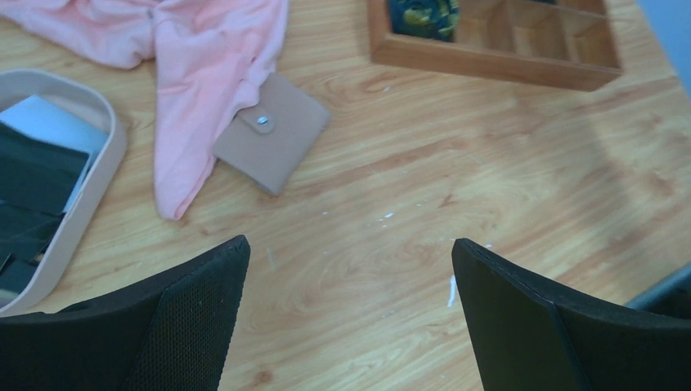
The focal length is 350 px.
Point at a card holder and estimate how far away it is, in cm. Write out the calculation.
Pixel: (265, 142)
Edge pixels: (243, 173), (300, 90)
Size in pixels = √((300 - 243)² + (173 - 90)²) = 101 px
Physical size ≈ 10.3 cm
Distance = focal length × physical size / size in pixels = 350 × 10.3 / 101 = 35.7 cm
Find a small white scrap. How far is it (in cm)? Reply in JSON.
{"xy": [450, 305], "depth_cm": 37.6}
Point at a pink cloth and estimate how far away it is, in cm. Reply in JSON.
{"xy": [212, 40], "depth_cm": 33.9}
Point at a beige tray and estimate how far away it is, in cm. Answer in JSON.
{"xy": [24, 83], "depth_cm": 29.1}
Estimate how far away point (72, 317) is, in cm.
6.2
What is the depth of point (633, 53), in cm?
56.3
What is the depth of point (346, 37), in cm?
41.9
